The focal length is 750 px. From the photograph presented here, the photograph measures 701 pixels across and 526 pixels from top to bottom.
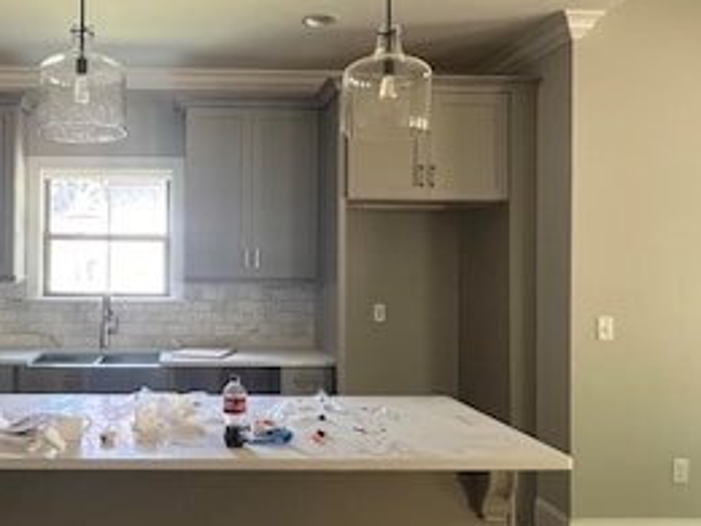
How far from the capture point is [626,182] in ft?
13.2

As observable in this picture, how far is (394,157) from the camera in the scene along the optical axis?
418 centimetres

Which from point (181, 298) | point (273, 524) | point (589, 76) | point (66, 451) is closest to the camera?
point (66, 451)

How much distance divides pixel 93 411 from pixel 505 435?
1400 mm

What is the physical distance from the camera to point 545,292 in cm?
417

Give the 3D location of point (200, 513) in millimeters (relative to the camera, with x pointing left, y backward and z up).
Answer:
(494, -2362, -804)

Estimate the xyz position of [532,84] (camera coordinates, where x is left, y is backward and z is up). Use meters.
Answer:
(-0.92, -4.31, 0.96)

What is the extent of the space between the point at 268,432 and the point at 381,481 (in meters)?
0.41

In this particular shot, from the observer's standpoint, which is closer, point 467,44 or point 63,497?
point 63,497

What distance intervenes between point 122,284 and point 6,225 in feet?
2.74

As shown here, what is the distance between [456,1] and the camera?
3571mm

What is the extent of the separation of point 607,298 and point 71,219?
10.3 feet

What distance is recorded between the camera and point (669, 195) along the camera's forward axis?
4082mm

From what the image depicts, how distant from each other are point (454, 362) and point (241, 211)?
5.21 ft

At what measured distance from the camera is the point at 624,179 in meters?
4.04

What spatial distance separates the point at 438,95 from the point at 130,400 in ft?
7.84

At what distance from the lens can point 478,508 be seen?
255 cm

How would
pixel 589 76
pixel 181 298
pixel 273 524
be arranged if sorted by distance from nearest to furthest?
1. pixel 273 524
2. pixel 589 76
3. pixel 181 298

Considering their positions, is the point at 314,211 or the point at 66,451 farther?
the point at 314,211

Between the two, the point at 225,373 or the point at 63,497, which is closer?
the point at 63,497

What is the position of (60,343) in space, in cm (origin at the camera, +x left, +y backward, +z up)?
(186, -451, -52)

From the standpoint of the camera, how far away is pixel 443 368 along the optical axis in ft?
15.7

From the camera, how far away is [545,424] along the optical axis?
4.14 metres
